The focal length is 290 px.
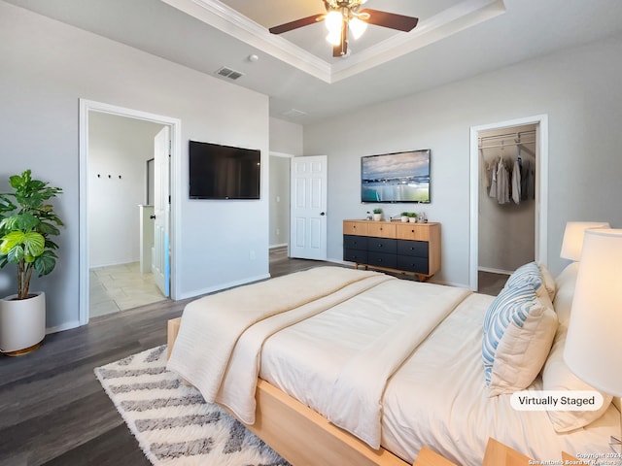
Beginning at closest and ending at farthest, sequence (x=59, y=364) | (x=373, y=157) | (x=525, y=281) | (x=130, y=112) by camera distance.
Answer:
(x=525, y=281) < (x=59, y=364) < (x=130, y=112) < (x=373, y=157)

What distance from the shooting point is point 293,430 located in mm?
1200

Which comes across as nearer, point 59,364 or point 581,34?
point 59,364

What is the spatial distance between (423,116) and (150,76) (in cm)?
354

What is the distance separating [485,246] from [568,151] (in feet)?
7.32

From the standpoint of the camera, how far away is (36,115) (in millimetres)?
2512

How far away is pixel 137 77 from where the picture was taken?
10.1ft

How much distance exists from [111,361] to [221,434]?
123 cm

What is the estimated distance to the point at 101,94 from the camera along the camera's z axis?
2842 mm

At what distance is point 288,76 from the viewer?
12.1ft

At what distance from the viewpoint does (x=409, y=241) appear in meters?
4.15

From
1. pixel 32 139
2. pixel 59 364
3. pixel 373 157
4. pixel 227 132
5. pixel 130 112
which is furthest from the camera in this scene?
pixel 373 157

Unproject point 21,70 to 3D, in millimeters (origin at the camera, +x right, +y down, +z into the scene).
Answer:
(-2403, -1353, 2445)

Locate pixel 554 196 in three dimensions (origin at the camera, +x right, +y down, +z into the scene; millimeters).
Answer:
(2686, -402, 3246)

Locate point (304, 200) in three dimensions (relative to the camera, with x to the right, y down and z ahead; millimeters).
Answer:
(-127, -654, 5906)

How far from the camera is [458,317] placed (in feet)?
5.16

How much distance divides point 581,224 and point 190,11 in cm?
345

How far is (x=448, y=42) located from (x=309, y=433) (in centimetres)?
352

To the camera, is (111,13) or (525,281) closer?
(525,281)

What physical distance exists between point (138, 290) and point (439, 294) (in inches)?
146

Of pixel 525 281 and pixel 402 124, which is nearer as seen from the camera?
pixel 525 281

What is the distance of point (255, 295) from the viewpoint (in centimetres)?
187

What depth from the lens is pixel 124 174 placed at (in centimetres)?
551
